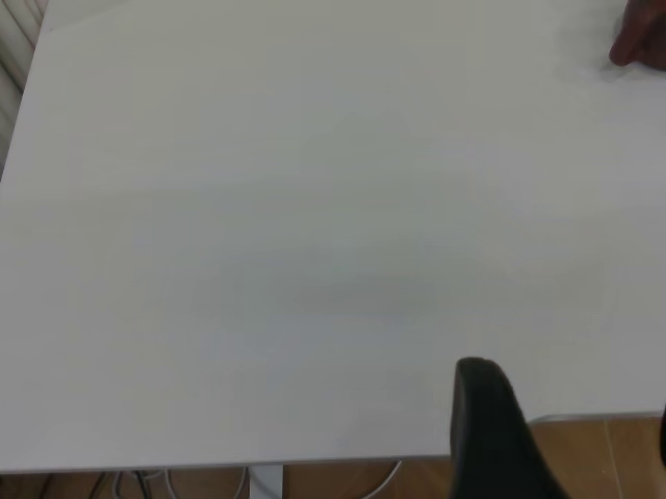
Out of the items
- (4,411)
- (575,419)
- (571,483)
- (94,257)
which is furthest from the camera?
(571,483)

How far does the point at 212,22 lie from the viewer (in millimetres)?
664

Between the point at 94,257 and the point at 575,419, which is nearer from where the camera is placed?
the point at 575,419

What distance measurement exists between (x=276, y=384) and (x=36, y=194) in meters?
0.292

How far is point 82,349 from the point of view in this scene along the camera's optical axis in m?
0.519

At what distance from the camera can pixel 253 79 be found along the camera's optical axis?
627mm

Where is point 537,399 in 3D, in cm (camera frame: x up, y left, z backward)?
(-10.5, -14.5, -47.1)

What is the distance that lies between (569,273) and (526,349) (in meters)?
0.075

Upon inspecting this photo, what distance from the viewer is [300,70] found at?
24.68 inches

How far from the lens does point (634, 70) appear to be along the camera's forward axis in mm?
592

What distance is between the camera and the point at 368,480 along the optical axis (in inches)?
48.13

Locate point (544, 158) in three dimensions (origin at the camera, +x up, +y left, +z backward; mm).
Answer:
(87, -179, -560)

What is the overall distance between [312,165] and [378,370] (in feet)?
0.653

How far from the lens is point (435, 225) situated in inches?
21.29

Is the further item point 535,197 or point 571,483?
point 571,483

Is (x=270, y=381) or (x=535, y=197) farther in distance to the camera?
(x=535, y=197)

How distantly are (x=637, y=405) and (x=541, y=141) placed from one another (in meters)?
0.237

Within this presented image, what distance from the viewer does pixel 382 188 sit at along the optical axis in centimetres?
56.1

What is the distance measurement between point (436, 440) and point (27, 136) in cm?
47.2

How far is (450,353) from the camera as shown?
492mm

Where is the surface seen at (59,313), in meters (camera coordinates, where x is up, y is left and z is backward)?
(-0.047, 0.233, -0.535)

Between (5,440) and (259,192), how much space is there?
0.281 m

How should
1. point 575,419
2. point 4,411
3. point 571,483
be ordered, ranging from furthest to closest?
point 571,483 > point 4,411 > point 575,419
